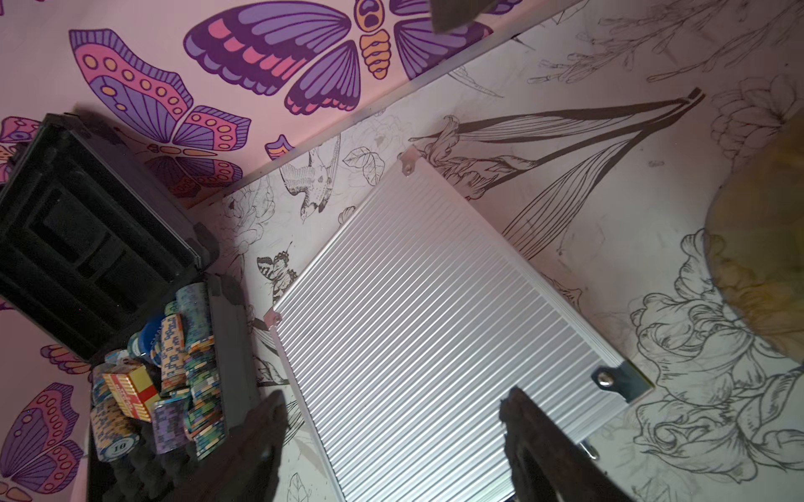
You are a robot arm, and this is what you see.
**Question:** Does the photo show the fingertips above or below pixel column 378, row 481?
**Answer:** Above.

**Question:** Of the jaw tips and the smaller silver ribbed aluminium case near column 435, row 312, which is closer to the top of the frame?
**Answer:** The smaller silver ribbed aluminium case near column 435, row 312.

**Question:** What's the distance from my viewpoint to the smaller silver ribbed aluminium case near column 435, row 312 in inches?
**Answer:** 7.8 inches.

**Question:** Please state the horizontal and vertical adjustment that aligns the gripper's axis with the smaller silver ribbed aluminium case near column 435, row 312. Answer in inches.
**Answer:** Right 1.1 inches, then down 1.5 inches.

